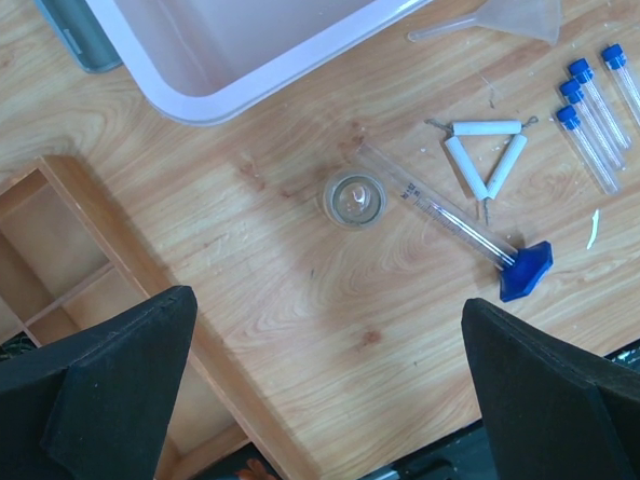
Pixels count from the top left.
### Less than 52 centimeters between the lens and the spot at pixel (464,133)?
Yes

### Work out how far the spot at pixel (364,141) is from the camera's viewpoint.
It's about 37.0 centimeters away.

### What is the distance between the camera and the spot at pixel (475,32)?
About 36.0 centimeters from the camera.

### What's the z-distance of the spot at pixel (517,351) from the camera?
About 10.4 centimeters from the camera.

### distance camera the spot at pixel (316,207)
Around 37.9 centimeters.

